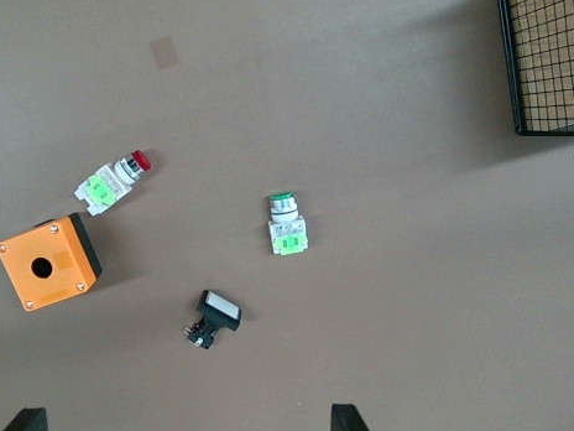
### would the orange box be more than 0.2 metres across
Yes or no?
No.

